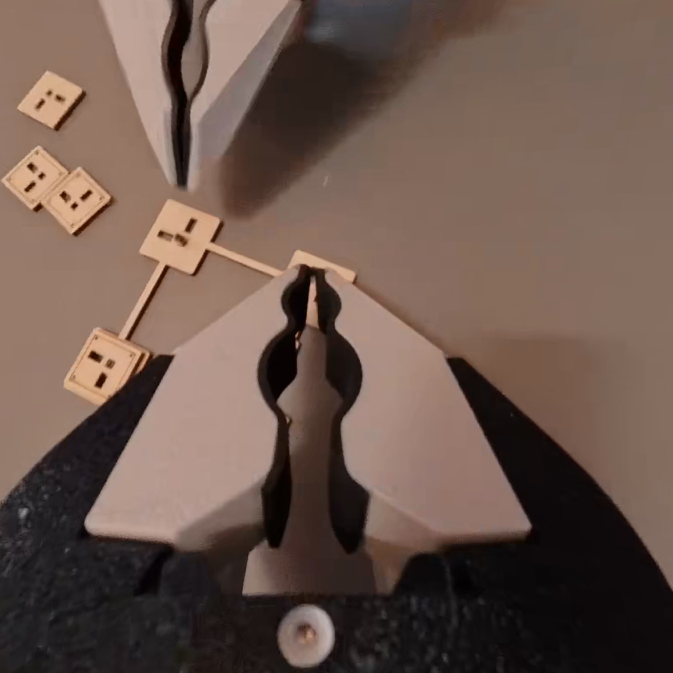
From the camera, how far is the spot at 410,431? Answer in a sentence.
The camera sees the spot at 410,431 at a depth of 8.2 cm.
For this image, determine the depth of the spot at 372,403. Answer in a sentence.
From where the picture was taken, the spot at 372,403 is about 8.6 cm away.
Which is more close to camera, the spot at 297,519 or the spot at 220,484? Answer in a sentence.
From the camera's viewpoint, the closer of the spot at 297,519 and the spot at 220,484 is the spot at 220,484.
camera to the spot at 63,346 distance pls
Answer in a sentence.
From the lens, the spot at 63,346 is about 17.5 cm away.
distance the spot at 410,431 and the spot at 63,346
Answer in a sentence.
The vector from the spot at 410,431 to the spot at 63,346 has a length of 15.3 cm.
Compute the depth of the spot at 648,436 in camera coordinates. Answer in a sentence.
The image puts the spot at 648,436 at a depth of 16.1 cm.
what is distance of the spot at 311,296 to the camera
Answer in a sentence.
Looking through the camera, the spot at 311,296 is about 16.9 cm away.
